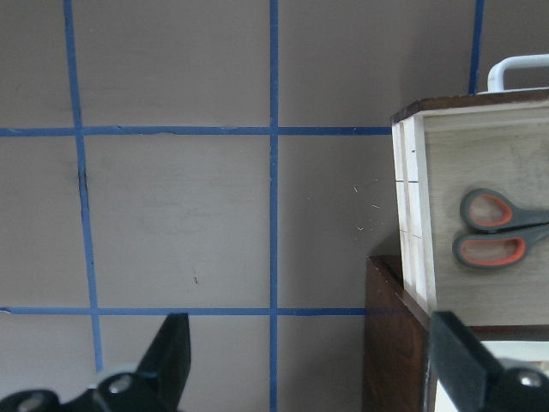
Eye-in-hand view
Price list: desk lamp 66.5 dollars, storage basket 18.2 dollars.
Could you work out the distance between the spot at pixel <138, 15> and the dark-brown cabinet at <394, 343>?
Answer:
48 centimeters
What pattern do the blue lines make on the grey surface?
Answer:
The blue lines cross to form a grid.
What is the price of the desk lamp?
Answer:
The desk lamp costs 66.5 dollars.
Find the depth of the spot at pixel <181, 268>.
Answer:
52 centimeters
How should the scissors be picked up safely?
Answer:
By the handles, with blades closed.
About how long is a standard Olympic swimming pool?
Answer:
50 metres
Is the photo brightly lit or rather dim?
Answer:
The photo is rather dim, with soft, muted light.
